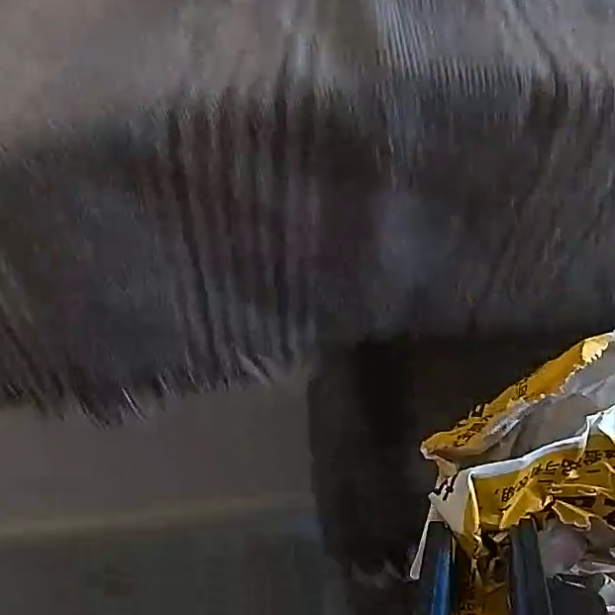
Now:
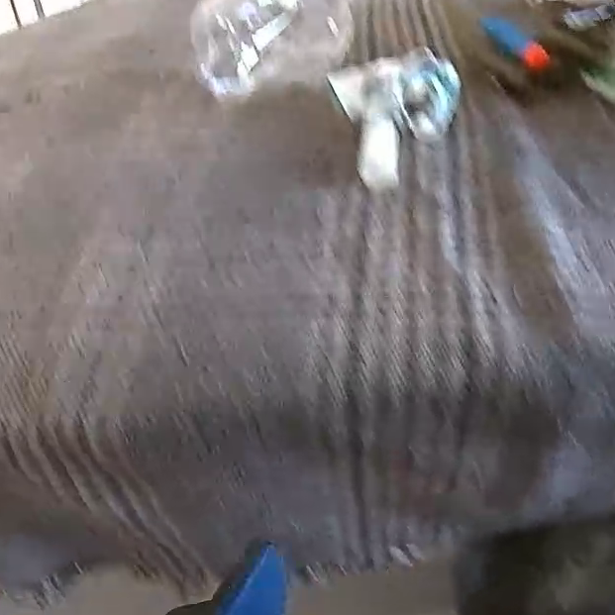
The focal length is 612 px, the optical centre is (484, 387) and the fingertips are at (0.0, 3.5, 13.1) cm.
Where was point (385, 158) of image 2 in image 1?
out of view
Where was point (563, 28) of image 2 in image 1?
out of view
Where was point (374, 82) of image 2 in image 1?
out of view
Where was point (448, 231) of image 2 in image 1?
[289, 10]
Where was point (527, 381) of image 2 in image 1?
[336, 98]
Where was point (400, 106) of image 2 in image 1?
out of view
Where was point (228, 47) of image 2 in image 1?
out of view
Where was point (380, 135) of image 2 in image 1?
out of view
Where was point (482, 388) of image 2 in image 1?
[292, 106]
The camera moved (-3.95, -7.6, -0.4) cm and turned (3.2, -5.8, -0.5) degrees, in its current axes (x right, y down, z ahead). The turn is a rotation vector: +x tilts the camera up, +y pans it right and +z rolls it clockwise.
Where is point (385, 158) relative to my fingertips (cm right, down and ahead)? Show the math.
Match in image 1: out of view, so can't triangulate
Depth by eye ≈ 22.2 cm
Right of the camera ≈ -3.8 cm
Down from the camera ≈ -8.8 cm
Offset = (right, down, depth) - fingertips = (-3.8, -8.8, 22.2) - (0.0, 3.5, 13.1) = (-3.8, -12.3, 9.1) cm
Would the fingertips close on that exact spot? no
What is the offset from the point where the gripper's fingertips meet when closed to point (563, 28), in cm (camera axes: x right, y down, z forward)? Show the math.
Match in image 1: out of view, so can't triangulate
Depth by eye ≈ 27.2 cm
Right of the camera ≈ 4.0 cm
Down from the camera ≈ -18.4 cm
Offset = (right, down, depth) - fingertips = (4.0, -18.4, 27.2) - (0.0, 3.5, 13.1) = (4.0, -21.9, 14.1) cm
Would the fingertips close on that exact spot? no
